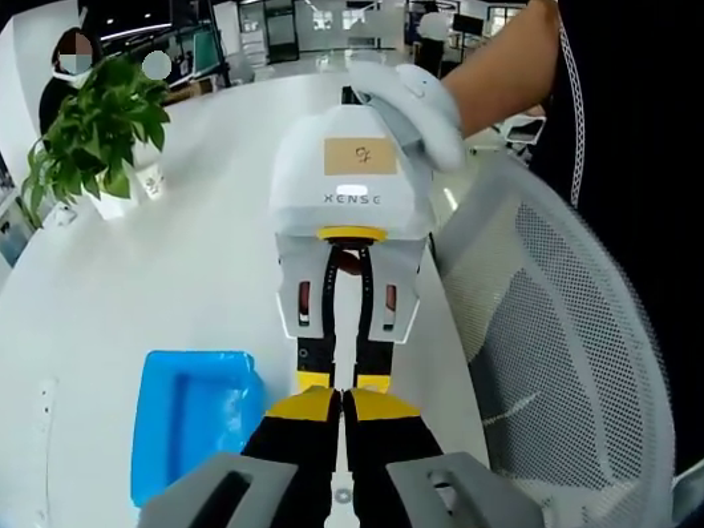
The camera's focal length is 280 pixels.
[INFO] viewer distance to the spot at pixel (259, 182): 0.50 m
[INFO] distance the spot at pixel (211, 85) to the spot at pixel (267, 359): 3.18 m
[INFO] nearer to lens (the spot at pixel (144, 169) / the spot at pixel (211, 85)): the spot at pixel (144, 169)
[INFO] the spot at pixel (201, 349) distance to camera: 0.28 m
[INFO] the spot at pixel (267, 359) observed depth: 0.28 m
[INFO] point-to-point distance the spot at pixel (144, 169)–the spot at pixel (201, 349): 0.42 m
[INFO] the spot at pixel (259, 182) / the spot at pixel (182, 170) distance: 0.26 m
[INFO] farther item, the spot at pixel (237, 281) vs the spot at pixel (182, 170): the spot at pixel (182, 170)
